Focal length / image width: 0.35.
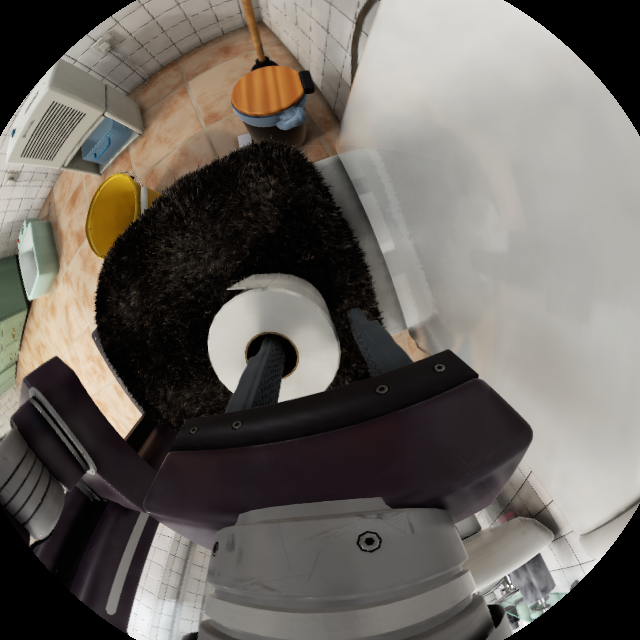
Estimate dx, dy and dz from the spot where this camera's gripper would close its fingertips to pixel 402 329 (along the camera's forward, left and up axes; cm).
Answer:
(15.7, -13.7, -0.3)

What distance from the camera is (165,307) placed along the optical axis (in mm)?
240

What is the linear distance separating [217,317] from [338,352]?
0.098m

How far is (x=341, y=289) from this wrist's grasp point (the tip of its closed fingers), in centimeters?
9.0

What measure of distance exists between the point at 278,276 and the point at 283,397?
0.384 feet

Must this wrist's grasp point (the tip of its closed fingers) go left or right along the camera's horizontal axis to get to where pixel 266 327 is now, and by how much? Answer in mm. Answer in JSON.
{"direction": "left", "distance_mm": 36}

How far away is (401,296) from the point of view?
29.5cm

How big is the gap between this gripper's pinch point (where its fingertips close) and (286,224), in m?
0.128

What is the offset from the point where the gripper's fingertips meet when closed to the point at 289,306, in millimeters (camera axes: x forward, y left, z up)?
(-26, 18, 22)

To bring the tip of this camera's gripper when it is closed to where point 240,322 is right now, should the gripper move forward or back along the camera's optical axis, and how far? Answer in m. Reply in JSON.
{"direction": "back", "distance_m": 0.025}

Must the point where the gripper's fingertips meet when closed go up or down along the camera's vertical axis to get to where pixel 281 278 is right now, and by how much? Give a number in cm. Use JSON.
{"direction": "up", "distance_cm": 5.2}

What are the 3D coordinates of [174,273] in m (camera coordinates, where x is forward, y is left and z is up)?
(0.227, 0.177, 0.057)

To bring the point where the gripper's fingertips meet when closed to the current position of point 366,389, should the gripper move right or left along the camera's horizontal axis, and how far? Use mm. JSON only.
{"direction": "right", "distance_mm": 19}

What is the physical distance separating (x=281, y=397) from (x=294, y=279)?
113 millimetres

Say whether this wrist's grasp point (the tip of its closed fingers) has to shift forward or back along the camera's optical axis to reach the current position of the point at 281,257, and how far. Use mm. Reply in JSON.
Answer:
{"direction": "forward", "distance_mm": 52}

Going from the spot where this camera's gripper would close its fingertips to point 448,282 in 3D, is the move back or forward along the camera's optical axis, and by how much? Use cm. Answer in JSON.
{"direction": "back", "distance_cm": 3.2}

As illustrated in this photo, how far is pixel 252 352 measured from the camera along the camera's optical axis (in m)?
0.188

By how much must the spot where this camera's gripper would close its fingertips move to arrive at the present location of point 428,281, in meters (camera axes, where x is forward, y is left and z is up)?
(0.005, -0.106, 0.048)

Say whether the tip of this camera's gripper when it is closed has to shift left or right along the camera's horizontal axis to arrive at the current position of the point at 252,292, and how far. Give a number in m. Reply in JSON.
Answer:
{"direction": "left", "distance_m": 0.045}

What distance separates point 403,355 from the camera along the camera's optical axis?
0.096m
